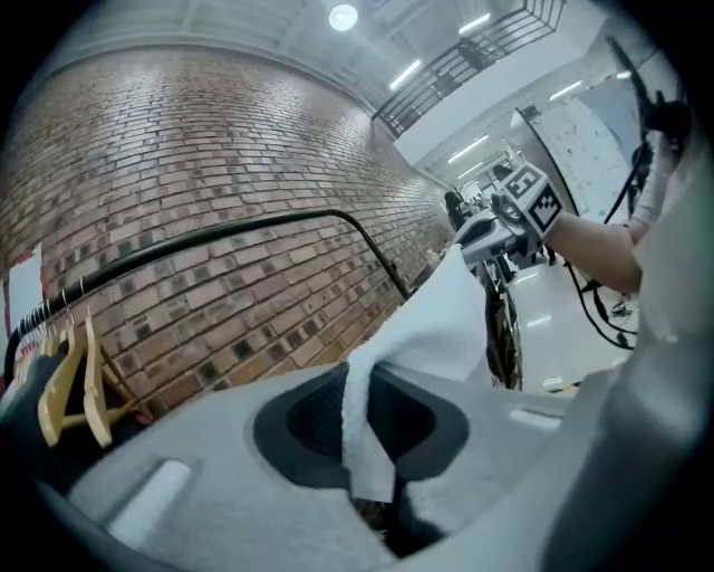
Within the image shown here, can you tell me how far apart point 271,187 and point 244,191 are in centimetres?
12.9

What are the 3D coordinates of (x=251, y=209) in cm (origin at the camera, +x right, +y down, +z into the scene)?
(-41.2, -28.7, 55.5)

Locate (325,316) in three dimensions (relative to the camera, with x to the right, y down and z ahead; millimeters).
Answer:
(-124, 123, 616)

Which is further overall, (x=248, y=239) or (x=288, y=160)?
(x=288, y=160)

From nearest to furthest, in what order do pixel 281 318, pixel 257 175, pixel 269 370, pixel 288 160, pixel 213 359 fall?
pixel 213 359 → pixel 269 370 → pixel 281 318 → pixel 257 175 → pixel 288 160

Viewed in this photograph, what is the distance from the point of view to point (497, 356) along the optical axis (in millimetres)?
596

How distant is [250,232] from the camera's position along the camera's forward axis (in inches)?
20.73

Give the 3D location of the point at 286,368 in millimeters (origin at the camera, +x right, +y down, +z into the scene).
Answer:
(-223, 260, 465)

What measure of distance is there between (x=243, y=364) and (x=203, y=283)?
26.2cm

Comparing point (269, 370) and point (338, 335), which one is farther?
point (338, 335)

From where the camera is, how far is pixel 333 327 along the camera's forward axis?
0.62m

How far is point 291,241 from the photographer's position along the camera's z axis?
0.63 meters

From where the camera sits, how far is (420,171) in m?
3.08

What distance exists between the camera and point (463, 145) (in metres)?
2.78

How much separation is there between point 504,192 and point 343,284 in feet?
2.05

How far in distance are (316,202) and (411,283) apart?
0.76 meters

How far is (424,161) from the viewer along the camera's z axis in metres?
2.77

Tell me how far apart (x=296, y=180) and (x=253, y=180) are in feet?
0.73

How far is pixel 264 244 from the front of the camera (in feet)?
1.81

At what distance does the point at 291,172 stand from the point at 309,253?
0.49 m

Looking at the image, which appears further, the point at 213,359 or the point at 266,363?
the point at 266,363

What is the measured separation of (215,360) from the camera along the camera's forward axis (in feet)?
1.15

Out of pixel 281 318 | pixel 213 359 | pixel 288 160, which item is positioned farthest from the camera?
pixel 288 160
